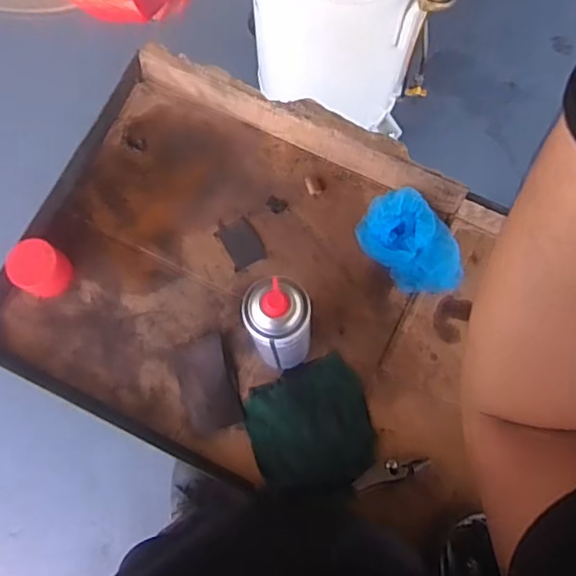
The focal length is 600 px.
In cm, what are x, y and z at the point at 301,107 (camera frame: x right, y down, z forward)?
(1.8, -23.7, 78.3)

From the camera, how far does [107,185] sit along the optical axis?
818 mm

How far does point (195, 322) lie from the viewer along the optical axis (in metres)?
0.769

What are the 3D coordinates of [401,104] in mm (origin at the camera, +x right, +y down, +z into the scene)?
(309, -498, 1621)

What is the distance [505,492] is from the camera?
1.085 ft

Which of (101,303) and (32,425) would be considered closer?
(101,303)

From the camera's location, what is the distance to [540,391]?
0.972ft

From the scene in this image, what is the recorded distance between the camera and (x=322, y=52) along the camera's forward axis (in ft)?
4.492

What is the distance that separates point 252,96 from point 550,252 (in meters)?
0.624

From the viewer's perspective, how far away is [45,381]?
0.766m

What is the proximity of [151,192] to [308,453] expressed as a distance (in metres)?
0.403

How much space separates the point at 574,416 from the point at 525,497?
59 millimetres

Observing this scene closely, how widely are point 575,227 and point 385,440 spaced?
0.548m

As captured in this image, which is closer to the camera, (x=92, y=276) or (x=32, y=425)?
(x=92, y=276)

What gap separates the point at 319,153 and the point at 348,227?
11.4 centimetres

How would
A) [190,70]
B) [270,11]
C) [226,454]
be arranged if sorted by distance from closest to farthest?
1. [226,454]
2. [190,70]
3. [270,11]

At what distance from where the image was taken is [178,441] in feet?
2.398

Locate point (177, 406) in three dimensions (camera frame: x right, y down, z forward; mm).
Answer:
(-137, 147, 742)

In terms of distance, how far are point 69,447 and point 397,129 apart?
122.4 cm

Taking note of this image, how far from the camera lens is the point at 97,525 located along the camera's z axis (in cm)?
148.9

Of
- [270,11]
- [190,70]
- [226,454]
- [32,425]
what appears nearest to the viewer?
[226,454]

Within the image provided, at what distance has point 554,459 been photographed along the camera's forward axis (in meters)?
0.311

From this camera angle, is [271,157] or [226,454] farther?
[271,157]
